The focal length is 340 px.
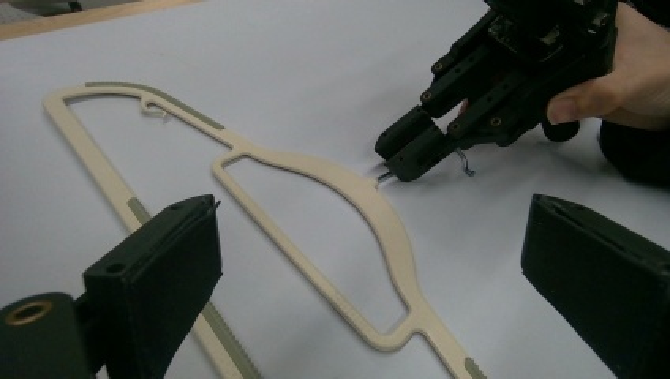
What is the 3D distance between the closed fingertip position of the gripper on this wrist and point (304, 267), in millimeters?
75

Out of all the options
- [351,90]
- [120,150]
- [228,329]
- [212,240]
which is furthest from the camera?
[351,90]

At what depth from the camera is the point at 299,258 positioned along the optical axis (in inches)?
7.06

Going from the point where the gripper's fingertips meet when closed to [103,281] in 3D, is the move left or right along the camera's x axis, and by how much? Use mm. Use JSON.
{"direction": "left", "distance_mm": 48}

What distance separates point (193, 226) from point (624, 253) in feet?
0.291

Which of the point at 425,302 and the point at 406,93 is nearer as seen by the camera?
the point at 425,302

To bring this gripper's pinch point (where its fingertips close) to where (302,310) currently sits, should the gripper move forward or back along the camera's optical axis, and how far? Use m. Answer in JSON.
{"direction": "forward", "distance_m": 0.049}

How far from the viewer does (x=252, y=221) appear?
195 millimetres

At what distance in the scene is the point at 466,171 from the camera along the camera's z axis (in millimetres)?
240

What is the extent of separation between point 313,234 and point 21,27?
41.5 centimetres

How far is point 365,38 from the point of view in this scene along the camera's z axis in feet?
1.226

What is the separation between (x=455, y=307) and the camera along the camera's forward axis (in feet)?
0.559

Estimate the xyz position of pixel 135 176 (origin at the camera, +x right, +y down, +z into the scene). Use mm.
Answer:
(-123, -8, 210)

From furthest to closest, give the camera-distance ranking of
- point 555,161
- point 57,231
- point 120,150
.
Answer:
point 555,161 → point 120,150 → point 57,231

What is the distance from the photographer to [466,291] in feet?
0.579

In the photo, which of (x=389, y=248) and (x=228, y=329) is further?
(x=389, y=248)

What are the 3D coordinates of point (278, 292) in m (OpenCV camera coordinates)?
(-0.028, 0.050, 0.167)

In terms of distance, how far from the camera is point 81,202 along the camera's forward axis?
0.631ft

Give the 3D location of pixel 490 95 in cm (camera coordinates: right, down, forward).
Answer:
(8.7, -5.3, 19.1)

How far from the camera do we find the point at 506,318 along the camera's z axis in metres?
0.169

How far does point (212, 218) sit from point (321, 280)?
98mm

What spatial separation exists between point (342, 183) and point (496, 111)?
0.322ft

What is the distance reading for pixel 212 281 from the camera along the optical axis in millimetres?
85

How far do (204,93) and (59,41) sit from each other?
0.534 feet

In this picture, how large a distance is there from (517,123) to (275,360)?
174 millimetres

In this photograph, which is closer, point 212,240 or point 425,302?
point 212,240

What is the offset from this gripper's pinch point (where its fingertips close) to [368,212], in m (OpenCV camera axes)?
(0.010, 0.006, 0.090)
